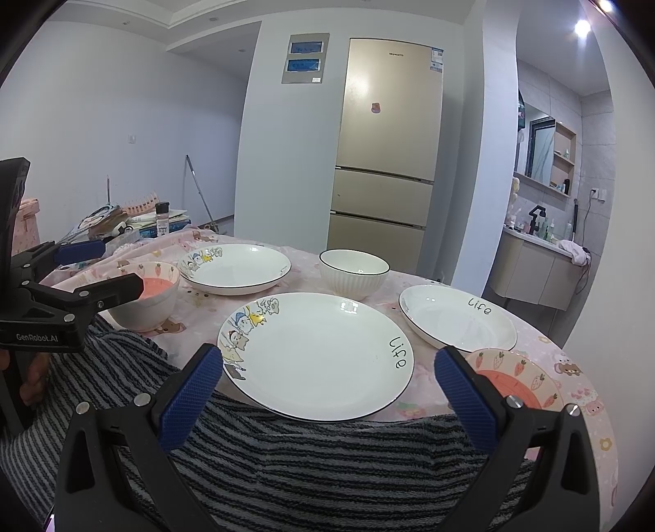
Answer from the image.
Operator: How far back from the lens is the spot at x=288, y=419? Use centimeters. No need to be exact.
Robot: 17
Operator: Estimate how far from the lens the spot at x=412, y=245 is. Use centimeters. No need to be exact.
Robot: 130
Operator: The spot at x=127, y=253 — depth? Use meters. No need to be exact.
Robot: 0.40
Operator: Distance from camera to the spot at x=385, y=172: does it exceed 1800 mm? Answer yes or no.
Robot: no
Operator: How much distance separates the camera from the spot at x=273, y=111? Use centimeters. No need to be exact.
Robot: 166
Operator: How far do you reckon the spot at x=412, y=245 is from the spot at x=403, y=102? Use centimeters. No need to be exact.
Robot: 78
